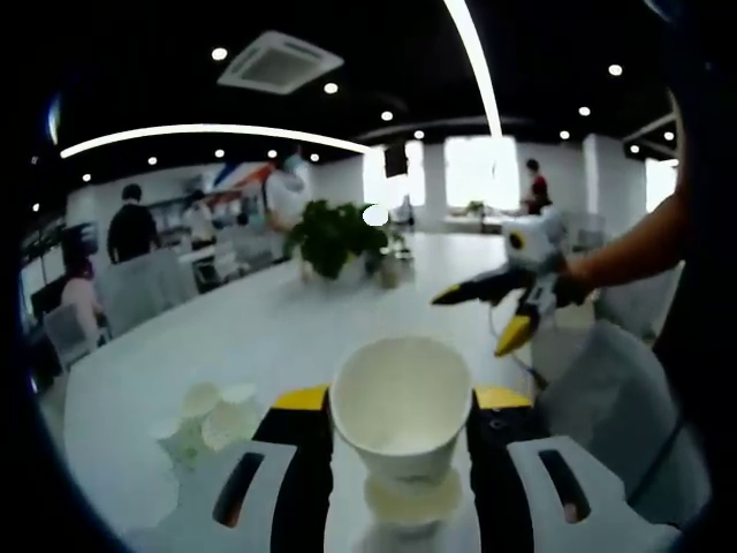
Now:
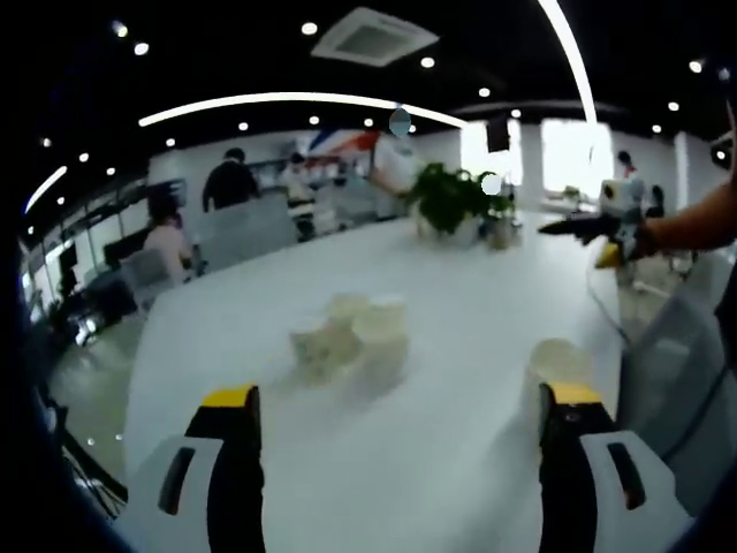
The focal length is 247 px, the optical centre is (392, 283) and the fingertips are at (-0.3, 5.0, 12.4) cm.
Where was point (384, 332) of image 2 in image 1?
[229, 434]
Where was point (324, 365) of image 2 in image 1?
[193, 464]
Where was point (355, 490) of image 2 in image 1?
out of view
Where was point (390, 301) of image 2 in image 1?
[238, 395]
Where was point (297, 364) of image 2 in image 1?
[172, 462]
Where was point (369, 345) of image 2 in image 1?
[217, 451]
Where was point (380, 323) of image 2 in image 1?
[227, 422]
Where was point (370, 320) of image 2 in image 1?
[219, 420]
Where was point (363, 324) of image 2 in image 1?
[212, 425]
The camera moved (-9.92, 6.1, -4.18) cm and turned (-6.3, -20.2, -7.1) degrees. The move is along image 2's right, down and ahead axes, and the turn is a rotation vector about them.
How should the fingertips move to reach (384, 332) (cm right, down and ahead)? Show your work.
In image 1: (229, 434)
Lens distortion: too large to triangulate
Depth ≈ 27.9 cm
Right of the camera = (x − centre x) × depth / focal length = (384 − 392) × 27.9 / 247 = -0.9 cm
Down from the camera = (y − centre y) × depth / focal length = (332 − 283) × 27.9 / 247 = 5.5 cm
From the fingertips = (right, down, depth) − fingertips = (-0.9, 5.5, 27.9) − (-0.3, 5.0, 12.4) = (-0.6, 0.5, 15.5) cm
Is that point where the fingertips would close? no
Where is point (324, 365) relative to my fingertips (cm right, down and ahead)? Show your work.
In image 1: (193, 464)
Lens distortion: too large to triangulate
Depth ≈ 29.6 cm
Right of the camera ≈ -8.8 cm
Down from the camera ≈ 10.6 cm
From the fingertips = (right, down, depth) − fingertips = (-8.8, 10.6, 29.6) − (-0.3, 5.0, 12.4) = (-8.5, 5.6, 17.2) cm
Is that point where the fingertips would close? no
